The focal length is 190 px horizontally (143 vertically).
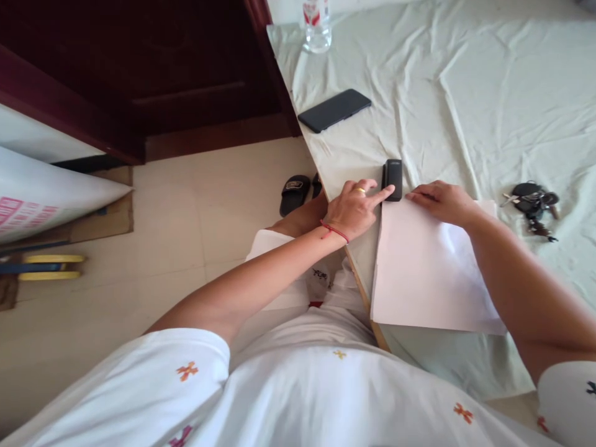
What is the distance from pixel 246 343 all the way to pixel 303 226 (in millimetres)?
346

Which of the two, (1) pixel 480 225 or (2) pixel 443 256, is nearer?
(1) pixel 480 225

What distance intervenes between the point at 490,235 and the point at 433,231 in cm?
8.8

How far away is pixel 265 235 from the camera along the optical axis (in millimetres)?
503

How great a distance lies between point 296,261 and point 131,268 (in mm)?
1197

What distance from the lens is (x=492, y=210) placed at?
0.304 meters

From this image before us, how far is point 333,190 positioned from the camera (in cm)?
39.4

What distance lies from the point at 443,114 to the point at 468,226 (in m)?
0.361

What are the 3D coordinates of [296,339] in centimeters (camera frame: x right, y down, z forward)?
(-0.3, 26.9, 34.3)

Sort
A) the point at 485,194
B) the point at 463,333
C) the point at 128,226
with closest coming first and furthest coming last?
the point at 463,333 → the point at 485,194 → the point at 128,226

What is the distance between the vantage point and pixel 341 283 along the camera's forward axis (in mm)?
490

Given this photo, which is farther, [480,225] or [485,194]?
[485,194]

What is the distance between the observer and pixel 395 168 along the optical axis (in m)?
0.346

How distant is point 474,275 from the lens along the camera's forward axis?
0.297 meters

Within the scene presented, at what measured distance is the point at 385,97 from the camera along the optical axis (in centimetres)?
44.0

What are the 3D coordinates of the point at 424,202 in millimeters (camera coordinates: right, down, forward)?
(219, -48, 309)

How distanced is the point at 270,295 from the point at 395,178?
0.327 m

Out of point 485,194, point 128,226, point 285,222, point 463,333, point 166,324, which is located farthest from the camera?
point 128,226

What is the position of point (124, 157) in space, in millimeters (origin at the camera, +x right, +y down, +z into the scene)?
(-917, -466, 1218)

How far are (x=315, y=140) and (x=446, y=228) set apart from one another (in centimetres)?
36.5

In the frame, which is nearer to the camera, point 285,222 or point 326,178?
point 326,178

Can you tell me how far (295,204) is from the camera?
35.84 inches

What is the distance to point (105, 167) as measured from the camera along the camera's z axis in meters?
1.284
